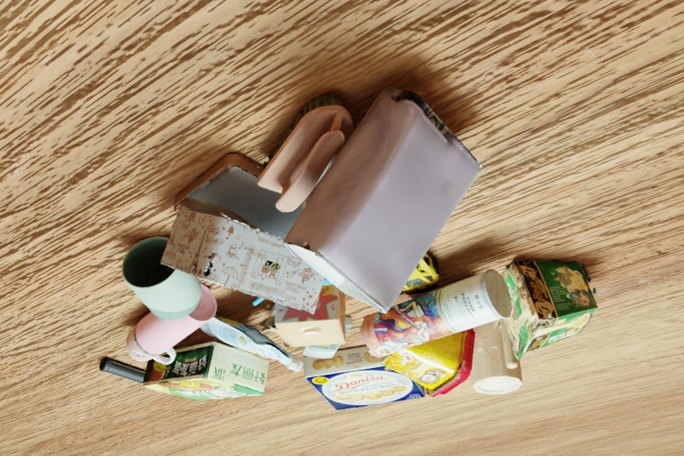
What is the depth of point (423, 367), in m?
1.186
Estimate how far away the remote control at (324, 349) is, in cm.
129.6
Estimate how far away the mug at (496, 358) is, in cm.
124.5
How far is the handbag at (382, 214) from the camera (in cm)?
81.5
